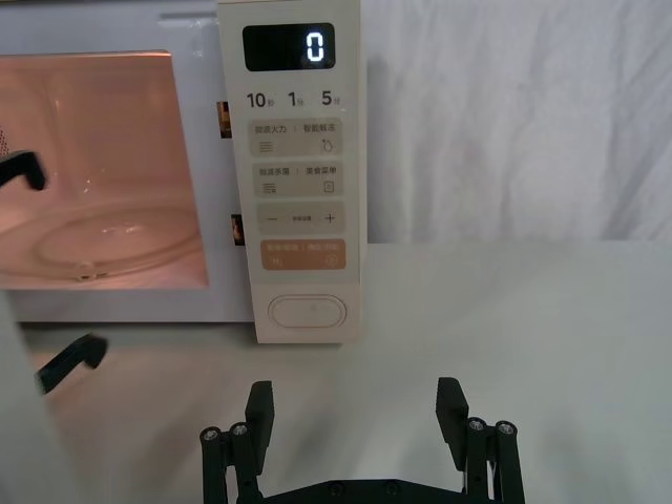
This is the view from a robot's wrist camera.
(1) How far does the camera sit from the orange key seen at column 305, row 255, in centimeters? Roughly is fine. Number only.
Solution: 29
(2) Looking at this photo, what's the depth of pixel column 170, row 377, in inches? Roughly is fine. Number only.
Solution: 12
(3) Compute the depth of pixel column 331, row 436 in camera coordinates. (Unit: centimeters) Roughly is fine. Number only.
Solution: 25
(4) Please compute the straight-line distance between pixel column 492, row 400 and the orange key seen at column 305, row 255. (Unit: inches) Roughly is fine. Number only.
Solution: 6
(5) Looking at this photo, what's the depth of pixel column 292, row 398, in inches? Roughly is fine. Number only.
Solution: 11
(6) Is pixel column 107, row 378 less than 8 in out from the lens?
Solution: no
